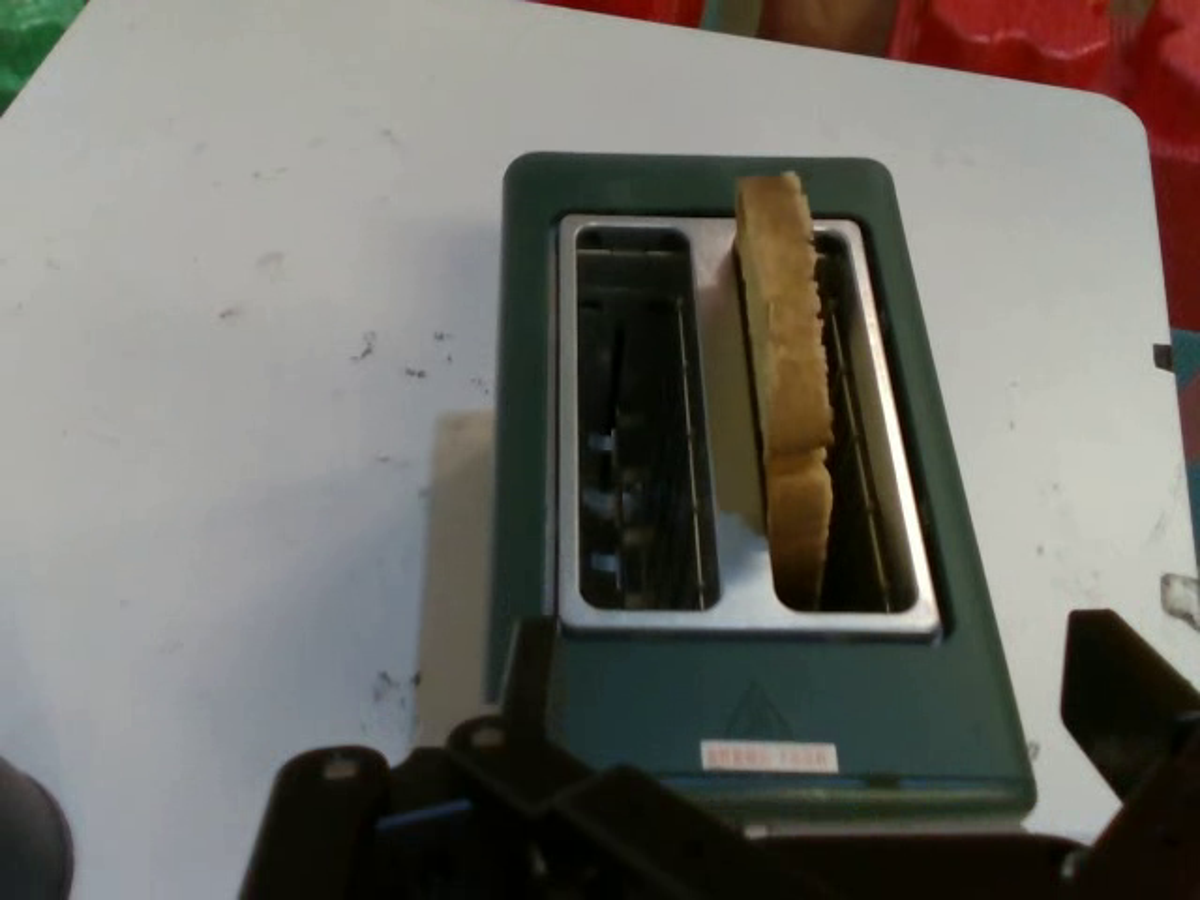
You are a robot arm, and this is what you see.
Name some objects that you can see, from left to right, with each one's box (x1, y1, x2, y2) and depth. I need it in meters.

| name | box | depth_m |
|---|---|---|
| green plastic object | [488, 154, 1035, 823] | 0.258 |
| green toaster | [488, 154, 1035, 829] | 0.387 |
| bread slice | [737, 172, 832, 608] | 0.273 |

